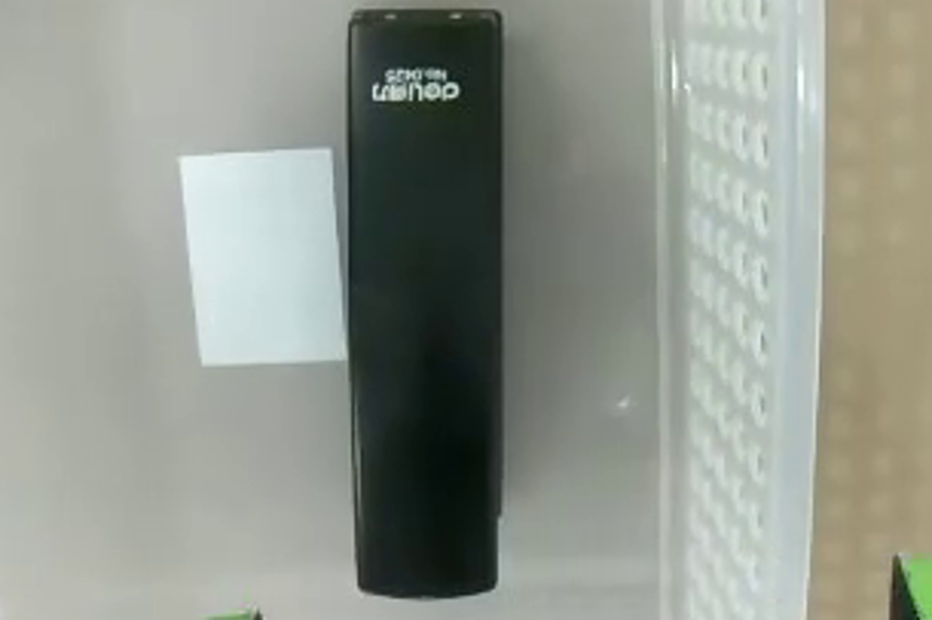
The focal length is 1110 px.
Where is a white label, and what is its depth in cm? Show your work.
Location: (261, 209)
Edge pixels: (255, 154), (271, 361)
Span in the image = sqrt((271 - 255)^2 + (361 - 154)^2) = 208 px
Actual span: about 4.9 cm
Distance = focal length * actual span / span in the image = 1110 * 4.9 / 208 = 26.1 cm
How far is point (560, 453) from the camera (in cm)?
26.6
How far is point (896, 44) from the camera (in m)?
0.243
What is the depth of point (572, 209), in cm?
24.9
